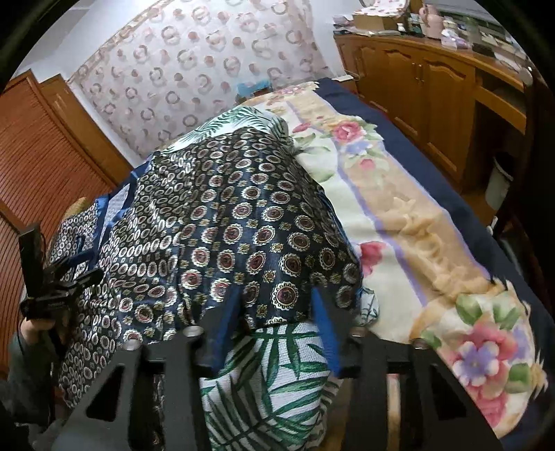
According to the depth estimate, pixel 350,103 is seventy-eight centimetres from the camera.
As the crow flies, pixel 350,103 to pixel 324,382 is ninety-nine centimetres.
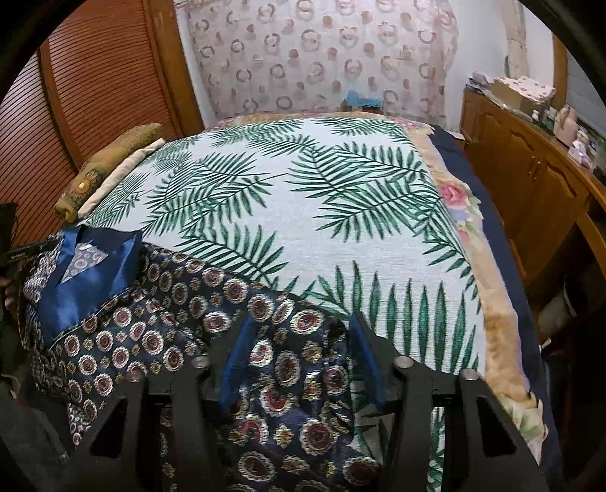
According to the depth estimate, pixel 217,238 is twenty-one centimetres from the camera.
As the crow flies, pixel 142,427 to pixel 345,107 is two hundred one centimetres.
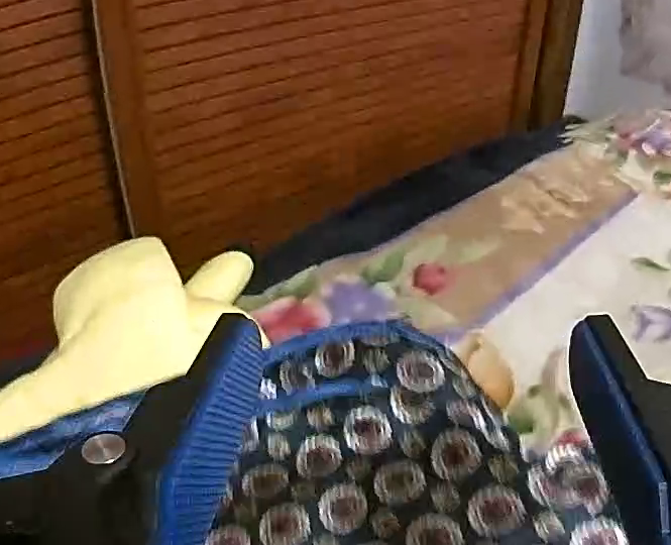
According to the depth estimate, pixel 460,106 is ninety-eight centimetres from the camera.
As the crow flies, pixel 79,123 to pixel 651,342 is seventy-one centimetres.
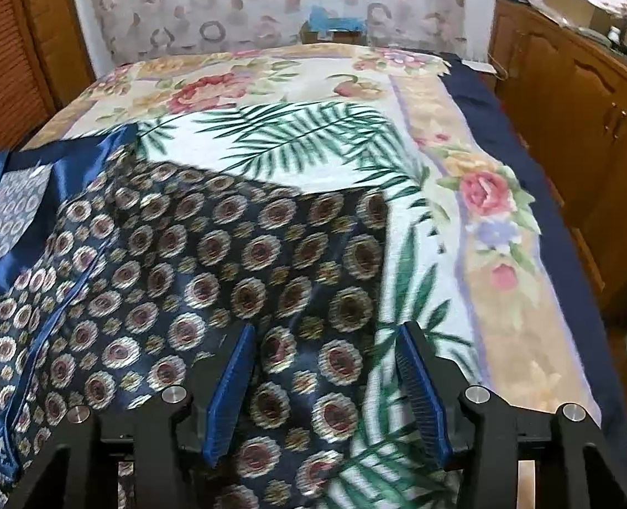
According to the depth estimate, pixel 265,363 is twelve centimetres from the camera.
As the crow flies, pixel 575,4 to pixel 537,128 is sixty-one centimetres.
